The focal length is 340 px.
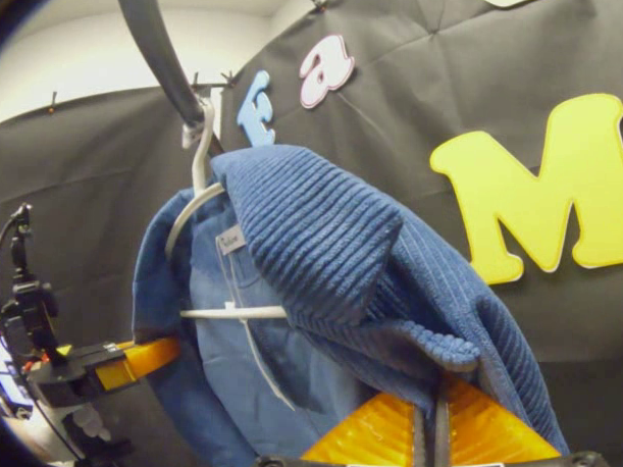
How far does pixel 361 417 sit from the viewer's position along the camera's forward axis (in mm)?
101

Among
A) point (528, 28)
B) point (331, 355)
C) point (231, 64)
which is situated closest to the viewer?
point (331, 355)

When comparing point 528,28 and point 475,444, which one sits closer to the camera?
point 475,444

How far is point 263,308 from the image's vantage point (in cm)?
21.9

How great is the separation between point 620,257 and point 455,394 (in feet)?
1.387

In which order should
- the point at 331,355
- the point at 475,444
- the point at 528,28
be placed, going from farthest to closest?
the point at 528,28 → the point at 331,355 → the point at 475,444

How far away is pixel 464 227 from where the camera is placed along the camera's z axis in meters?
0.515

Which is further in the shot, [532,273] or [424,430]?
[532,273]

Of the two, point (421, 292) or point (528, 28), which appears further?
point (528, 28)

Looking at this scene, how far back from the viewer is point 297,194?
0.113m

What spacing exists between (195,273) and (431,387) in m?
0.250

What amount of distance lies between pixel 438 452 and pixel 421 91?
688 millimetres

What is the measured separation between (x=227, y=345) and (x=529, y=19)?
74.4cm

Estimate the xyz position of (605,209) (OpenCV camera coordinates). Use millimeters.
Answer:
(404, -46, 318)

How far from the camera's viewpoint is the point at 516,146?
0.435 metres

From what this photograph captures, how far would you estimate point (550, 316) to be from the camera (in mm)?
393

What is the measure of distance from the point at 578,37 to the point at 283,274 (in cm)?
63.2

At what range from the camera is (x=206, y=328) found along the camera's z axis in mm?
290

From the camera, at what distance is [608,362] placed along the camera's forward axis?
0.312 meters

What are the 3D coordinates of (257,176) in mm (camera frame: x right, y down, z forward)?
(-22, -25, 126)

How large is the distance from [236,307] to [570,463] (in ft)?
0.768

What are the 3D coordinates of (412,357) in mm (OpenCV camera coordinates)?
(35, 53, 110)

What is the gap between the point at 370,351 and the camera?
0.110m
